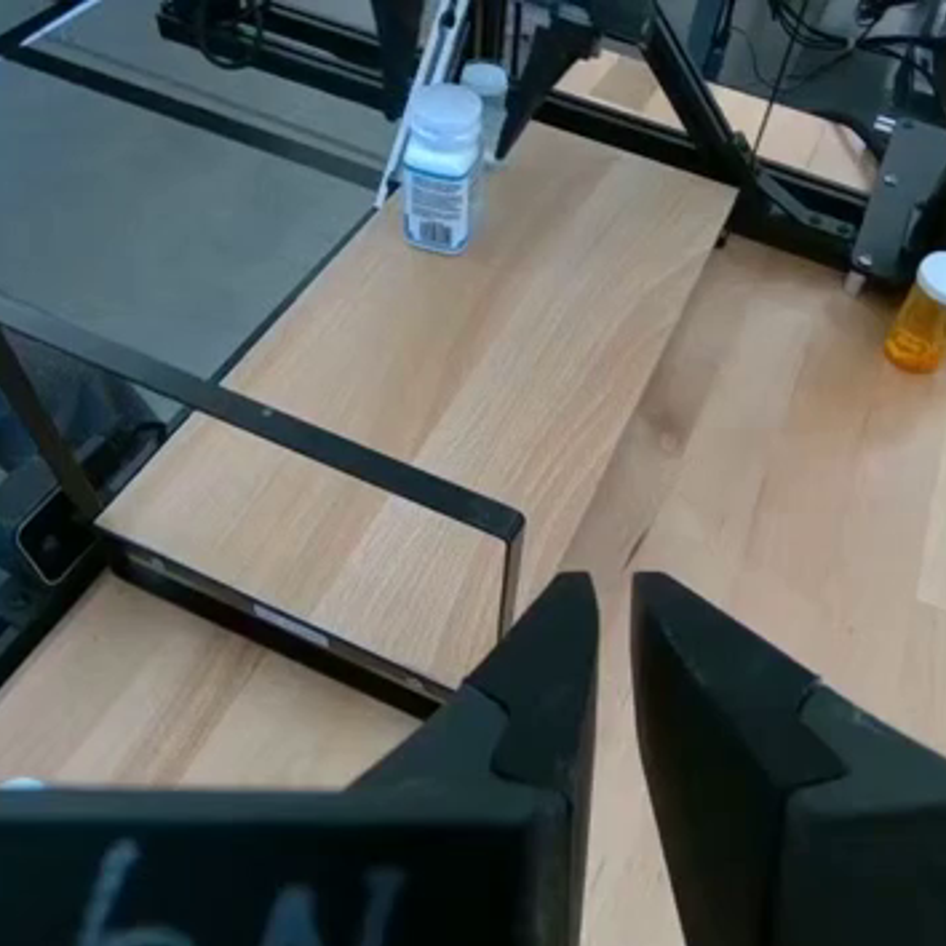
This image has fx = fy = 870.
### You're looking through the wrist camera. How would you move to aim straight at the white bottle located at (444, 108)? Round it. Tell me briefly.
Roughly 0.06 m left and 0.08 m up.

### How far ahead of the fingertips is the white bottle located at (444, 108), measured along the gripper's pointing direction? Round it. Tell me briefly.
That'd be 0.41 m.

